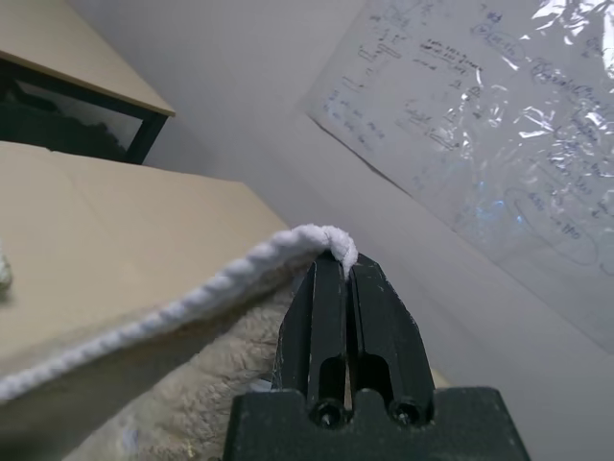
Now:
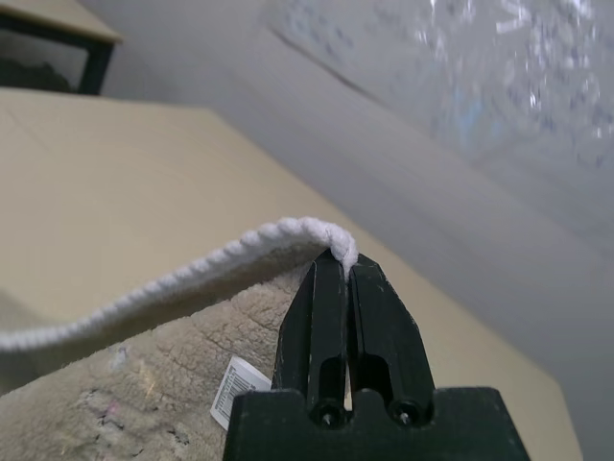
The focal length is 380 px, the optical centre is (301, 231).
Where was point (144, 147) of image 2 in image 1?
[182, 215]
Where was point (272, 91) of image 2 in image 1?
[304, 171]
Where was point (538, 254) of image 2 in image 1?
[561, 359]
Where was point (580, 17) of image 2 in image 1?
[601, 137]
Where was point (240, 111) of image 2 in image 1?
[271, 185]
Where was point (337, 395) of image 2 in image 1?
on the gripper
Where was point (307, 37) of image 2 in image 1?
[341, 127]
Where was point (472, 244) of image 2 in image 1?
[491, 341]
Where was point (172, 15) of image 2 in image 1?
[221, 96]
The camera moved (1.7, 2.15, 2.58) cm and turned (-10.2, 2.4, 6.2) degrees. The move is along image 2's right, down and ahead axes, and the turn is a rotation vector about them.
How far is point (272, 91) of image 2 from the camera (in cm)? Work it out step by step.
Match in image 1: (304, 171)
Lens distortion: small
Corrected for the turn = (304, 171) rotated by (10.2, -2.4, -6.2) degrees = (277, 100)
Parallax in y = 100 - 91 = 9 px, too small to triangulate
Depth by eye ≈ 131.9 cm
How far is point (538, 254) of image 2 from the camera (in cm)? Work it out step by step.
Match in image 1: (561, 359)
Lens distortion: small
Corrected for the turn = (561, 359) rotated by (10.2, -2.4, -6.2) degrees = (538, 259)
Parallax in y = 259 - 254 = 5 px, too small to triangulate
Depth by eye ≈ 109.2 cm
